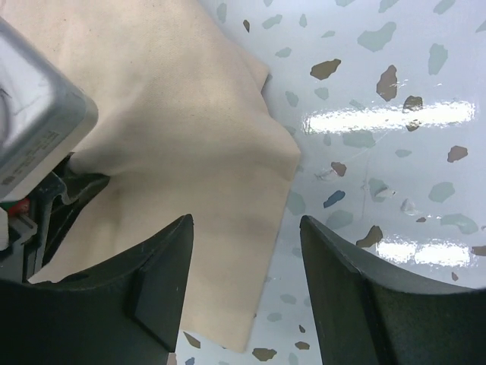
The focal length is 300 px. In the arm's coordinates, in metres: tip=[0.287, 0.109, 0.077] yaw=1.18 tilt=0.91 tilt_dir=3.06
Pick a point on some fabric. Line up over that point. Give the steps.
Fabric: pixel (186, 138)
Spot straight below the gripper: (281, 210)
Error right in the image ~ -0.050 m
Error up in the image ~ 0.047 m
Image right, in the arm's axes = (cos(yaw), sin(yaw)) = (cos(1.18), sin(1.18)) = (0.381, 0.925)
Image up, in the arm's axes = (-sin(yaw), cos(yaw)) = (-0.925, 0.381)
Move = error right * image right + error up * image up = -0.050 * (0.381, 0.925) + 0.047 * (-0.925, 0.381) = (-0.063, -0.028) m
Target = tip + move = (0.287, 0.109) + (-0.063, -0.028) = (0.224, 0.081) m
Length of the move = sqrt((-0.063)**2 + (-0.028)**2) = 0.069 m
Lined up before the move (within 0.02 m)? 0.069 >= 0.02, so no
